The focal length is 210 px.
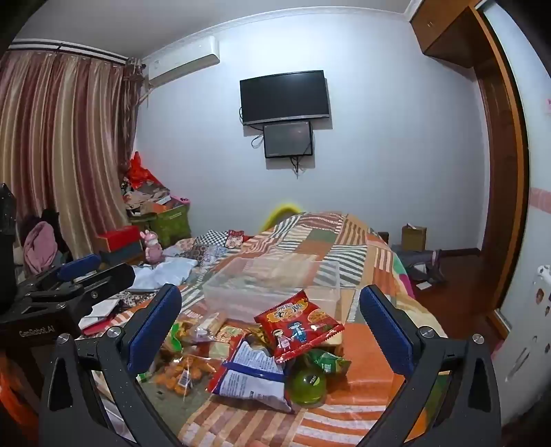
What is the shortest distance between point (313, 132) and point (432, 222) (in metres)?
1.372

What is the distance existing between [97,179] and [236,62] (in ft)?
5.458

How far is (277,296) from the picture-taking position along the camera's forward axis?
1.148 ft

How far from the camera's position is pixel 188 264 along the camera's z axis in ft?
3.463

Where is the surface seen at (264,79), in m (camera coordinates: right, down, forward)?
(-0.040, -1.255, 1.479)

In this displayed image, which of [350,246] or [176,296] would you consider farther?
[350,246]

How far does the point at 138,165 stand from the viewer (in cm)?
196.6

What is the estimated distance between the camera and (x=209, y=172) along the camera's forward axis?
6.236 ft

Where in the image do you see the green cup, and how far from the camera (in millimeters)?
(308, 384), 196 millimeters

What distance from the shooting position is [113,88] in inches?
54.90

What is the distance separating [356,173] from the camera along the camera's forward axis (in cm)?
162.1

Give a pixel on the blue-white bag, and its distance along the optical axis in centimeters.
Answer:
(251, 374), 20.3 centimeters

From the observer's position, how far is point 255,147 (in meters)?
1.746

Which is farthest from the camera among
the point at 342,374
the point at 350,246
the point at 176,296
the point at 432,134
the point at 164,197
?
the point at 164,197

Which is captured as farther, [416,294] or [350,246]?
[416,294]

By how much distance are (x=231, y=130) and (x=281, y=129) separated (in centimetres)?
47.3

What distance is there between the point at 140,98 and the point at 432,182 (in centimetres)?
316.8

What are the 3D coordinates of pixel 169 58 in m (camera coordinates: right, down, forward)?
(-1.025, -1.743, 1.477)

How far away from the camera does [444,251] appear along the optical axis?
1.583 metres

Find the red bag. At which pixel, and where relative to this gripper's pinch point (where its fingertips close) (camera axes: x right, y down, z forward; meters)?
(295, 323), offset (0.034, 0.089, 0.130)
